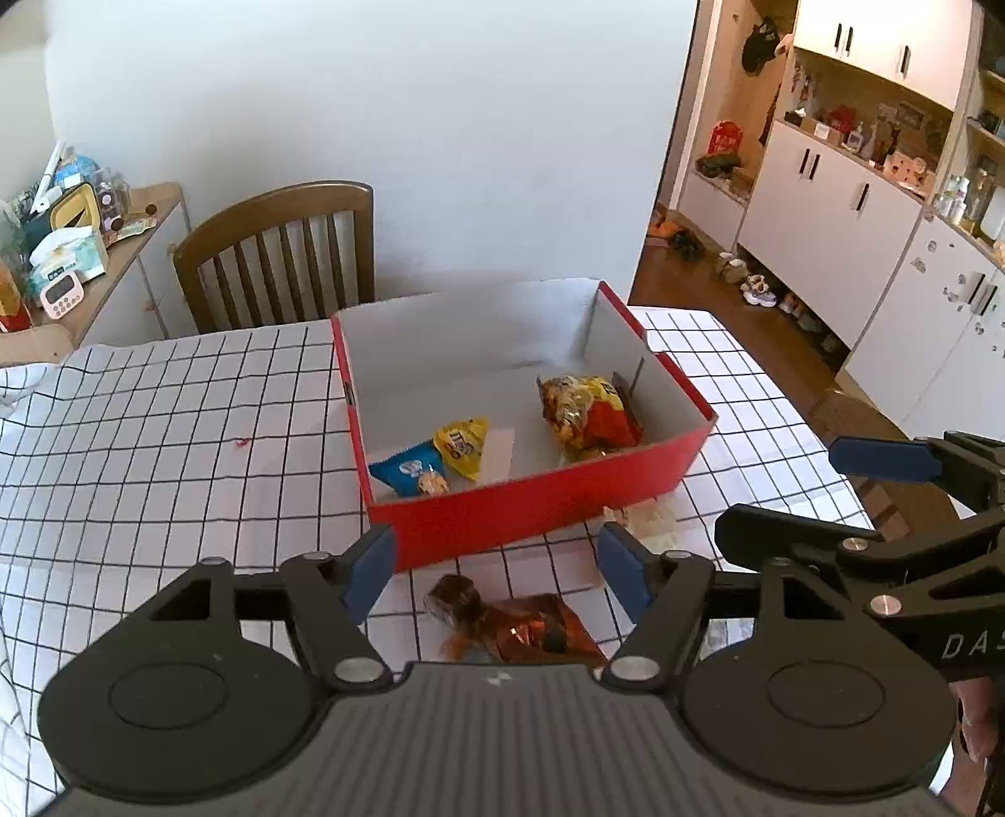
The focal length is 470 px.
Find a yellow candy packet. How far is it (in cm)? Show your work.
Location: (463, 444)
Opposite edges: (452, 472), (463, 420)
Apparent size = sqrt((463 - 452)**2 + (472 - 420)**2) = 53 px
Physical size ~ 4.8 cm
Distance = focal length * physical size / apparent size = 470 * 4.8 / 53 = 42.6 cm
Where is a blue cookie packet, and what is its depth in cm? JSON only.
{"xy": [412, 475], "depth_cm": 37.1}
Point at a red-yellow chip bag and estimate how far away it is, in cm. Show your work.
Location: (588, 412)
Opposite edges: (548, 424), (624, 404)
Apparent size = sqrt((624 - 548)**2 + (424 - 404)**2) = 79 px
Physical size ~ 7.1 cm
Distance = focal length * physical size / apparent size = 470 * 7.1 / 79 = 42.2 cm
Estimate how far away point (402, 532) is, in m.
0.302
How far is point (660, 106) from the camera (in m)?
0.993
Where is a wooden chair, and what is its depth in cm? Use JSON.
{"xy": [277, 252], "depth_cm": 90.3}
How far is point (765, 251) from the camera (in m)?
2.123
